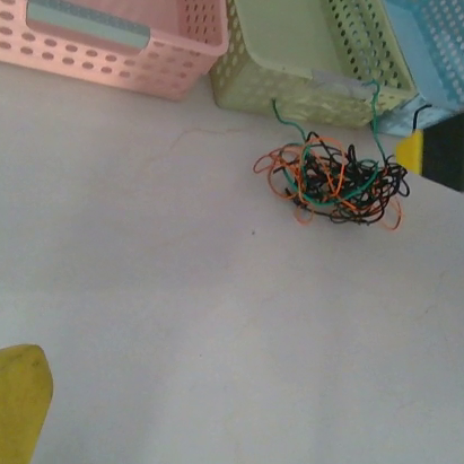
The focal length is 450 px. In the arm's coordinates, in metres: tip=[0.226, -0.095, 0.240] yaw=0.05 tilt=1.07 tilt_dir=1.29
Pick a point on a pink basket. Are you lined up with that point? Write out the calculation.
Pink basket: pixel (49, 2)
Where the gripper would land, going straight down: (79, 427)
Error right in the picture: about -0.079 m
Error up in the picture: about 0.239 m
Picture right, in the arm's axes = (cos(yaw), sin(yaw)) = (cos(0.05), sin(0.05)) = (0.999, 0.050)
Picture up, in the arm's axes = (-sin(yaw), cos(yaw)) = (-0.050, 0.999)
Move = error right * picture right + error up * picture up = -0.079 * (0.999, 0.050) + 0.239 * (-0.050, 0.999) = (-0.091, 0.235) m
Target = tip + move = (0.226, -0.095) + (-0.091, 0.235) = (0.135, 0.140) m
Distance to move = sqrt((-0.091)^2 + 0.235^2) = 0.252 m
Lined up (within 0.02 m)? 0.252 >= 0.02, so no
